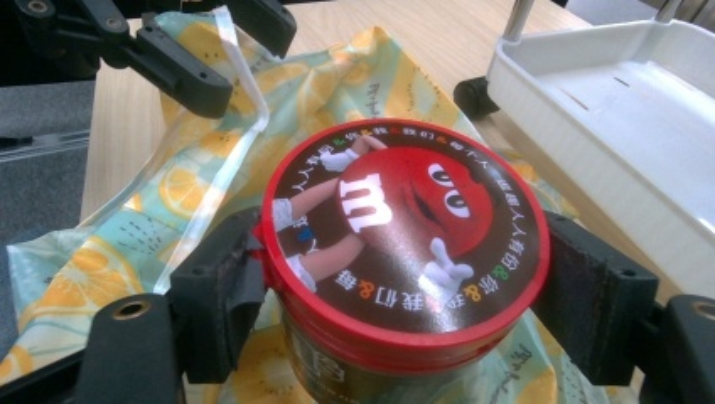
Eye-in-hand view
Please verify whether the lens is less than 0.05m from the point at (333, 229). No.
For this photo, is the point at (144, 116) or the point at (368, 91) closer to the camera? The point at (368, 91).
Now determine: the point at (538, 98) or the point at (628, 83), which is farther from the camera? The point at (628, 83).
Which is closer to where the photo was taken from, the point at (43, 22) or the point at (383, 41)? The point at (43, 22).
